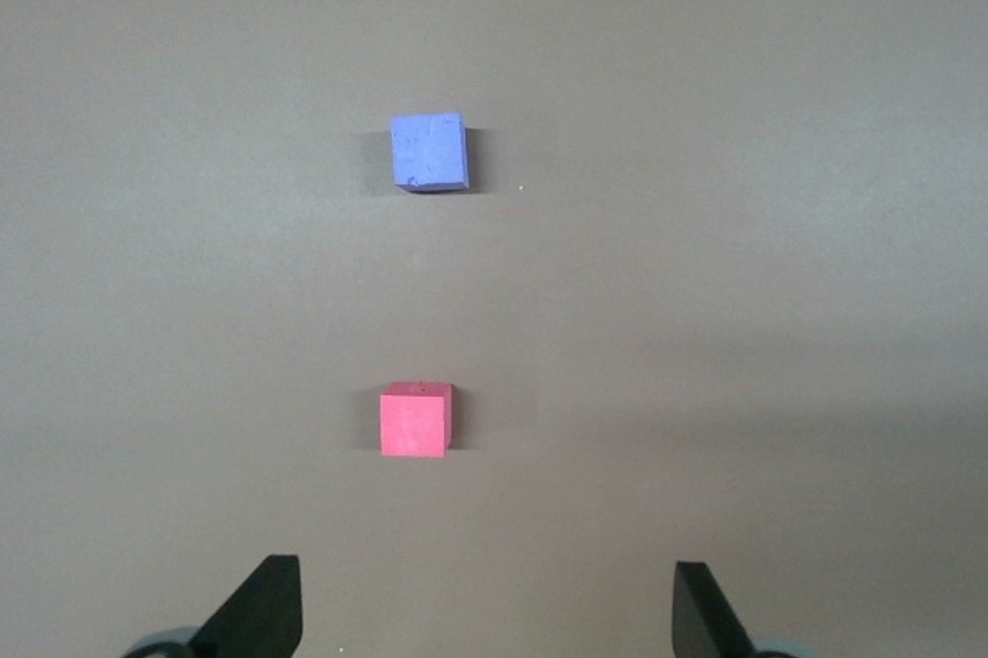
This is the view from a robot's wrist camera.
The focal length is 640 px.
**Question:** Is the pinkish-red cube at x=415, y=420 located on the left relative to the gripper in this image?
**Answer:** Yes

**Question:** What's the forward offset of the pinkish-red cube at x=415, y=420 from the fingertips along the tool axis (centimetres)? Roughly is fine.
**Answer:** Counting only the direction the gripper points, the pinkish-red cube at x=415, y=420 is ahead of the jaw tips by 43 cm.

